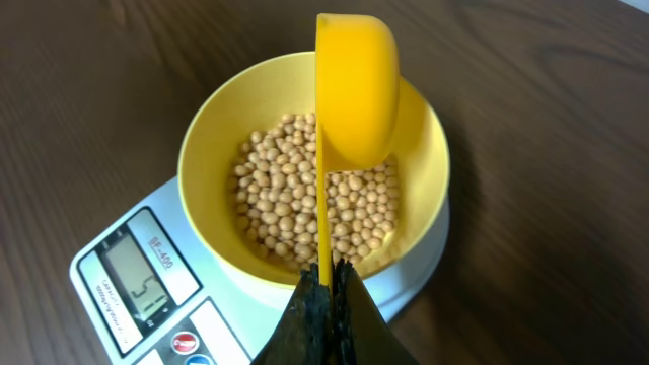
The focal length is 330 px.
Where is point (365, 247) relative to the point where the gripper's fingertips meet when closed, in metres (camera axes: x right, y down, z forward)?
(0.022, -0.002, 0.069)

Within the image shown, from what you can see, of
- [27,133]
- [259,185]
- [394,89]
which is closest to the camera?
[394,89]

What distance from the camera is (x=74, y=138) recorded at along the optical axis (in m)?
0.260

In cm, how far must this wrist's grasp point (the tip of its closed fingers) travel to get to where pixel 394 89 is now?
7.4

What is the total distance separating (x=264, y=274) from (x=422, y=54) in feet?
0.762

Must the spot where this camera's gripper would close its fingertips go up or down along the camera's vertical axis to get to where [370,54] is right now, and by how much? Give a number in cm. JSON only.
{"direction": "up", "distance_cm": 7.7}

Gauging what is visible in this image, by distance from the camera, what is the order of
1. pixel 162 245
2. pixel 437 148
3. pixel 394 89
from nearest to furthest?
pixel 394 89
pixel 437 148
pixel 162 245

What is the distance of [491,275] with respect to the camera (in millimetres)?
199

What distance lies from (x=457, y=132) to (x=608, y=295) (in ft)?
0.440

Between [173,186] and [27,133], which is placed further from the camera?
[27,133]

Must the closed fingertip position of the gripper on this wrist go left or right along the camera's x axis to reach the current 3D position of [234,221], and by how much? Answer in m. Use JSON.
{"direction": "left", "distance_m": 0.043}

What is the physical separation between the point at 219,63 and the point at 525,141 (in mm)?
255

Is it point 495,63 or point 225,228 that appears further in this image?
point 495,63

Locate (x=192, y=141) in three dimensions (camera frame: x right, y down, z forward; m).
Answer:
(-0.061, -0.019, 0.156)

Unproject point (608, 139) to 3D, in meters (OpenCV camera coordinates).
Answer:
(0.209, -0.030, 0.237)

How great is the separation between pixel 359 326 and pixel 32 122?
330mm

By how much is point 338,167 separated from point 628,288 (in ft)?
0.651

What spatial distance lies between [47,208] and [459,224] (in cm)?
28.7

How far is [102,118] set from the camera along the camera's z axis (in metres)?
0.267

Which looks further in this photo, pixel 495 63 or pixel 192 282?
pixel 495 63

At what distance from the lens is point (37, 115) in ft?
0.893

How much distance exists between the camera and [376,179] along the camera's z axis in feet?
0.591

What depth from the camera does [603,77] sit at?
26.1 centimetres

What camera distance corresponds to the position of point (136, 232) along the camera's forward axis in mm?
200

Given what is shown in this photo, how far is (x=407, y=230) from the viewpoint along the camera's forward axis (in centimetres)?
15.1

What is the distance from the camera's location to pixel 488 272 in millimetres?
199

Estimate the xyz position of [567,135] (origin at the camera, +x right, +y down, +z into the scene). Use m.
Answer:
(0.181, -0.033, 0.239)
